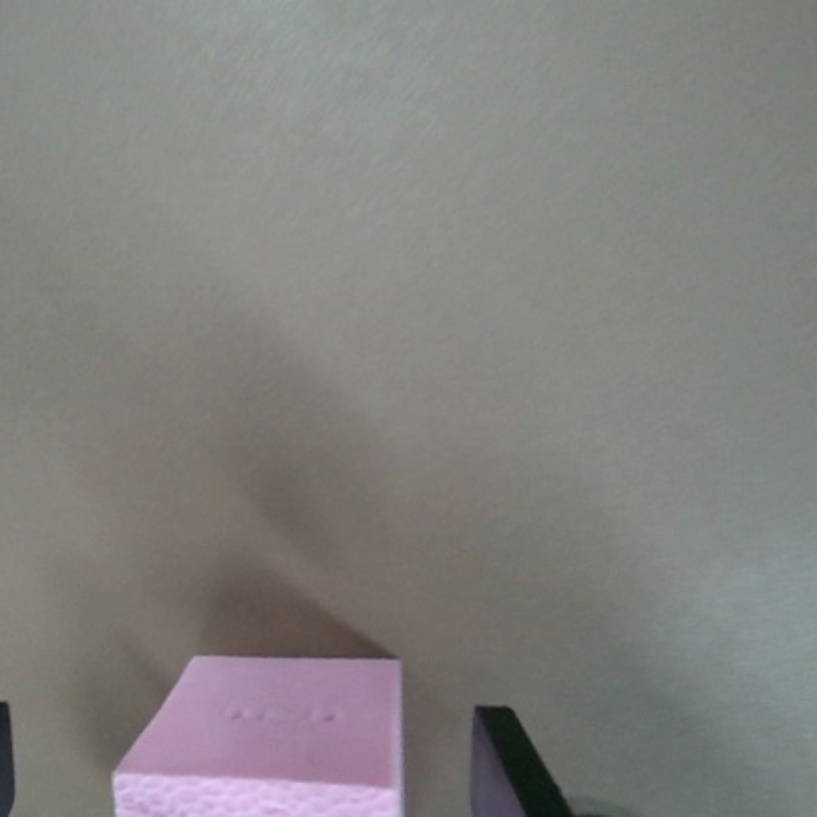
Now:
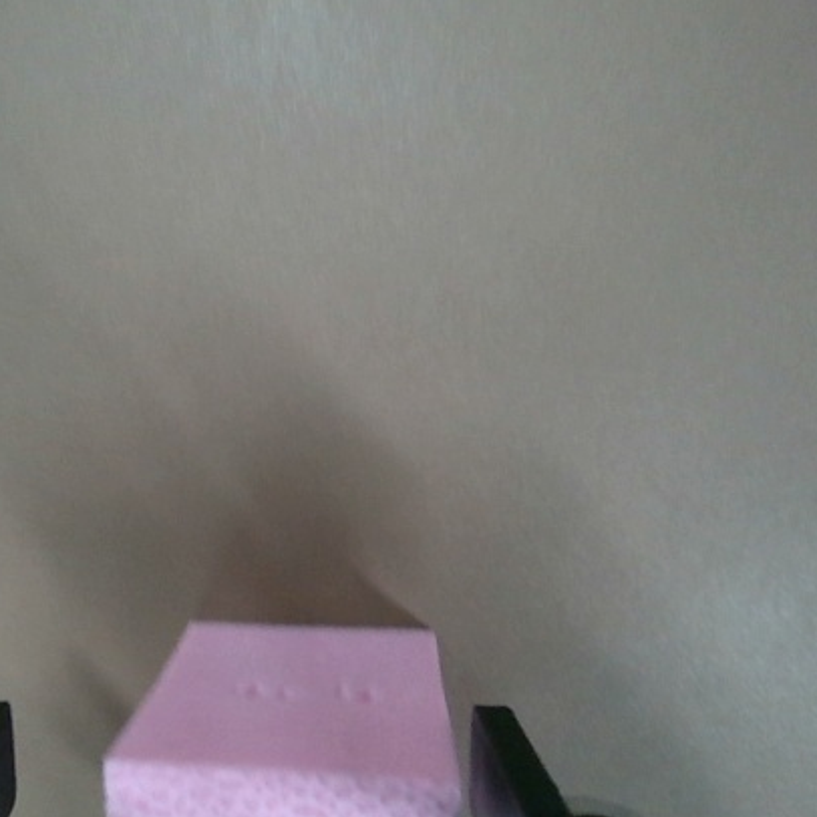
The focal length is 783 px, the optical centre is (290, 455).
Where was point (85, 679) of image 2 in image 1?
[106, 704]
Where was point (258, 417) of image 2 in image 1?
[242, 481]
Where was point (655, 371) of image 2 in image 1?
[576, 434]
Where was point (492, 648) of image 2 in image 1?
[450, 673]
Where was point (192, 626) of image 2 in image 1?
[193, 659]
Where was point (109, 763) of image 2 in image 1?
[117, 775]
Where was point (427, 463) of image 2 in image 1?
[386, 517]
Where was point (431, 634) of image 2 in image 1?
[397, 662]
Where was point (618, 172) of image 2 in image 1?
[535, 269]
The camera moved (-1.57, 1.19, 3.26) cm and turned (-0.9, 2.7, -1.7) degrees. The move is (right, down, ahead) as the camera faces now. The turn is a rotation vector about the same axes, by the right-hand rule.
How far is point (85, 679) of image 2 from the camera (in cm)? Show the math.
Match in image 1: (106, 704)
Lens distortion: small
Without the rotation = (106, 704) rotated by (0.9, -2.7, 1.7) degrees = (60, 687)
Disparity in x = 60 - 85 = -25 px
Pixels from centre = 60 - 290 = -230 px
Depth = (focal length * move right - pixels from centre * move ahead) / disparity = (783 * (-1.57) - (-230) * 3.26) / (-25) = (-1229.31 - (-749.8)) / (-25) = -479.51 / (-25) = 19.2 cm
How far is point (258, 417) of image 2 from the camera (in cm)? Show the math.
Match in image 1: (242, 481)
Lens distortion: small
Without the rotation = (242, 481) rotated by (0.9, -2.7, 1.7) degrees = (204, 467)
Disparity in x = 204 - 258 = -54 px
Pixels from centre = 204 - 290 = -86 px
Depth = (focal length * move right - pixels from centre * move ahead) / disparity = (783 * (-1.57) - (-86) * 3.26) / (-54) = (-1229.31 - (-280.36)) / (-54) = -948.95 / (-54) = 17.6 cm
